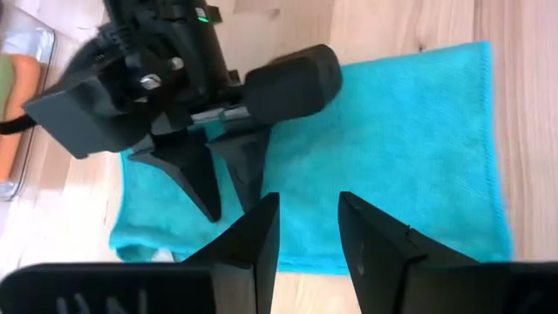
Along the tool's pointing axis, how far past the tip is the teal towel located at (396, 145)? Round it. Don't use digits.
Answer: eight centimetres
What distance is the orange towel located at (26, 64) from the camera at? Round it. Don't use digits.
Answer: thirty-four centimetres
Looking at the image, how far left or right of the fingertips is the orange towel located at (26, 64)? Round it. Don't use digits.
Answer: left thirty-two centimetres
Estimate the left/right move needed to align the gripper with the teal towel located at (396, 145). Round it. Don't use digits.
Answer: right seven centimetres
